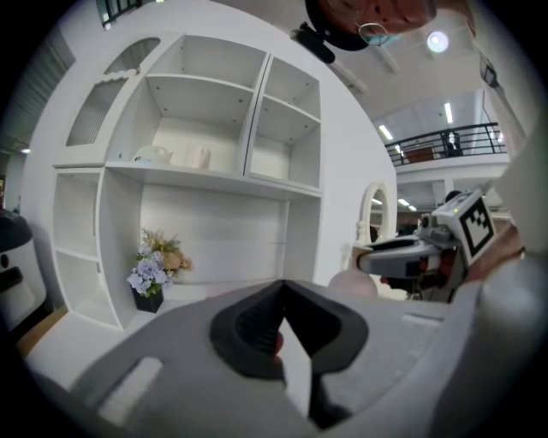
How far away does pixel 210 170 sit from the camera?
29.6 cm

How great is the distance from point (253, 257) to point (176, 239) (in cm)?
35.5

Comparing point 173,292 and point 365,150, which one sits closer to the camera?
point 173,292

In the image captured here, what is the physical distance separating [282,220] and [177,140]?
0.621m

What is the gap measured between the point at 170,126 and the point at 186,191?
30.6 cm

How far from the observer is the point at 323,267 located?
2.674ft

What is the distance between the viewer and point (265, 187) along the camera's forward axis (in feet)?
1.302

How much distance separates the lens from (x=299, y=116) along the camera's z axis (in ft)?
1.390

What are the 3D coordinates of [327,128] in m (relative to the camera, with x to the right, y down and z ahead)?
(0.367, -0.646, 0.792)

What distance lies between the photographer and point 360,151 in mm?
1006

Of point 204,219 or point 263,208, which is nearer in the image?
point 204,219

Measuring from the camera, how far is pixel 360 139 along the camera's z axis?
3.334 ft

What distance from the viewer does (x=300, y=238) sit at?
558 mm

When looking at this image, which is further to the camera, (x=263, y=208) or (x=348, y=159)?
(x=348, y=159)

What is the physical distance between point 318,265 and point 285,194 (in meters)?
0.565

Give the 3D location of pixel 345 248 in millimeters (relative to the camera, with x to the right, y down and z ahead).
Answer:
(535, 243, 922)

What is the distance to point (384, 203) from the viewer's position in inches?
47.72
